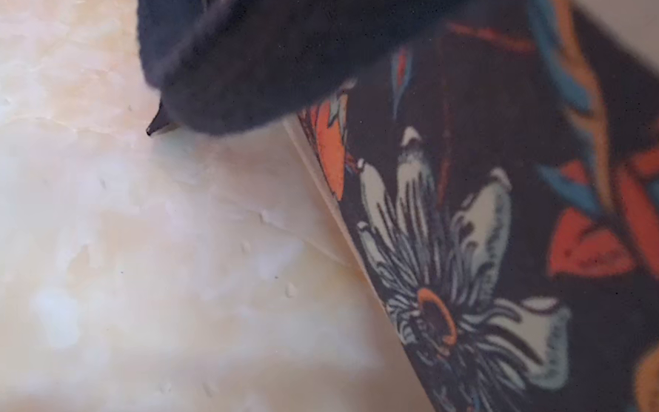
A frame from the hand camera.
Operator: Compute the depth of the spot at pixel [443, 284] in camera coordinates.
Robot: 11.0 centimeters.
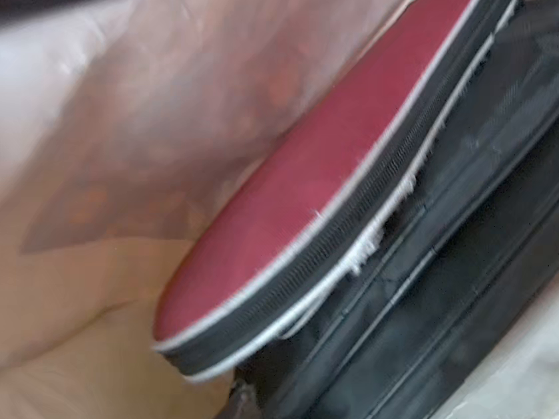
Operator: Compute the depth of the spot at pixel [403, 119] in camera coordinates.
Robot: 17.2 centimeters.
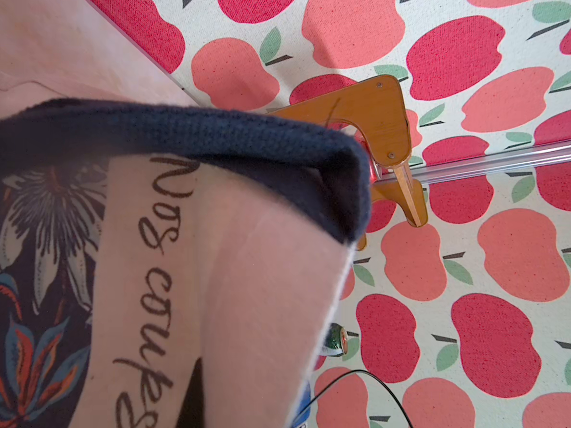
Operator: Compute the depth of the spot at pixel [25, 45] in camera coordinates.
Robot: 26.8 centimeters.
